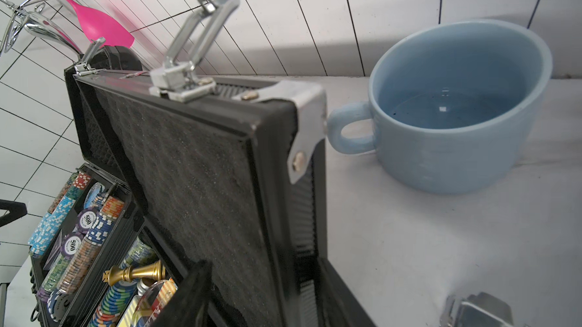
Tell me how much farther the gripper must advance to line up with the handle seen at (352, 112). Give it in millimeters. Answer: roughly 113 millimeters
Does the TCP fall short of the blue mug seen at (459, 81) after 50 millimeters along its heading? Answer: yes
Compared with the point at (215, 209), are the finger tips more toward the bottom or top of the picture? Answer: bottom
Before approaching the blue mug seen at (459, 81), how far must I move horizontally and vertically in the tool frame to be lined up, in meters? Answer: right: 0.161 meters and up: 0.053 meters
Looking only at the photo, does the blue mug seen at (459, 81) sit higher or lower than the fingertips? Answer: higher
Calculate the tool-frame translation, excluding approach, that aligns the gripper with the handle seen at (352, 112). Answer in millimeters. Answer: right: 74 millimeters and up: 30 millimeters
